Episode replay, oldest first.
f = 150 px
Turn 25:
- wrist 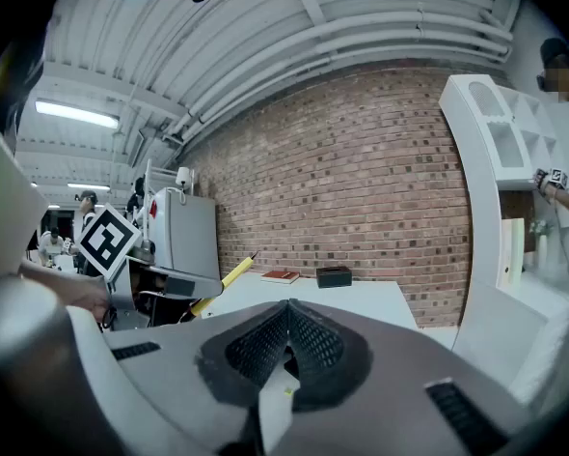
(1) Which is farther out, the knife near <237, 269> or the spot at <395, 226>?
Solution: The spot at <395, 226>.
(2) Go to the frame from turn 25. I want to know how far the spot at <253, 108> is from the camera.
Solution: Around 132.2 cm.
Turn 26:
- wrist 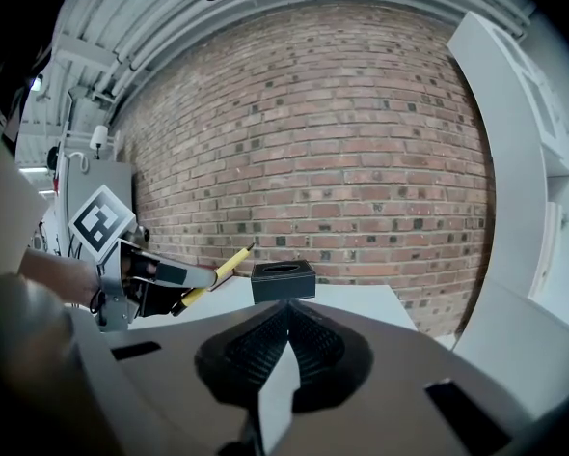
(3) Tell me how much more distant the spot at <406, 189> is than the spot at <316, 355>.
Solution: Around 34.1 cm.
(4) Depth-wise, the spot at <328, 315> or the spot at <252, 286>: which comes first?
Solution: The spot at <328, 315>.
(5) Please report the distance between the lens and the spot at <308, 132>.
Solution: Around 48.1 cm.
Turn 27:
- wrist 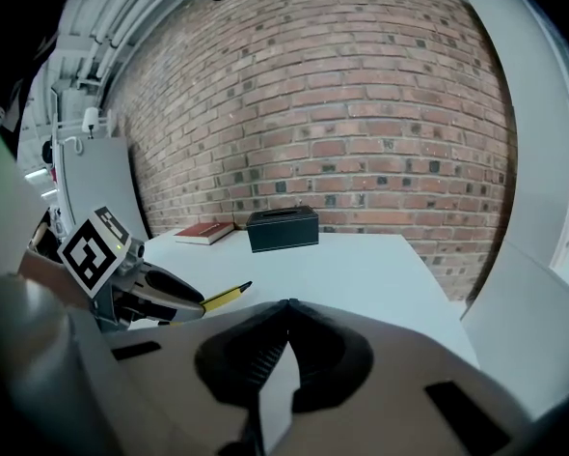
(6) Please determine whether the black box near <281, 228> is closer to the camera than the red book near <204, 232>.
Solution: Yes.
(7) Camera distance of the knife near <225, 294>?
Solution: Around 19.6 cm.
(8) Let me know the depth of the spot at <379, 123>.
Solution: Around 33.2 cm.
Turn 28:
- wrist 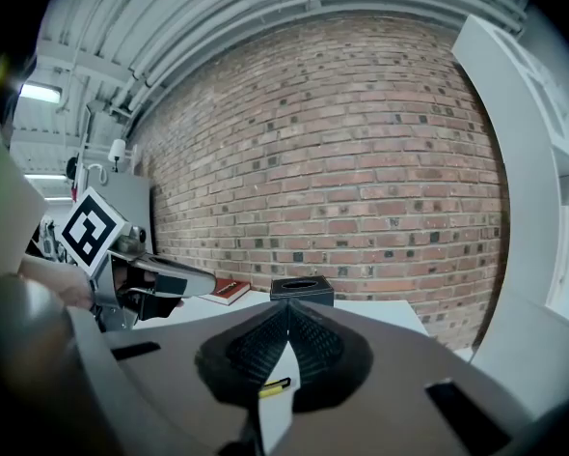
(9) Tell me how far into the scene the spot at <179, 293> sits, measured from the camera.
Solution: Around 13.7 cm.
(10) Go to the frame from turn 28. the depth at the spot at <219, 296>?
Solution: Around 53.0 cm.
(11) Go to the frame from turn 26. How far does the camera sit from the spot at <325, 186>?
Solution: Around 49.8 cm.
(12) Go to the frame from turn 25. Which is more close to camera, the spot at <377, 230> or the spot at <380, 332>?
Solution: The spot at <380, 332>.
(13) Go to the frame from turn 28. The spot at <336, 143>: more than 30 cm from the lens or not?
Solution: Yes.
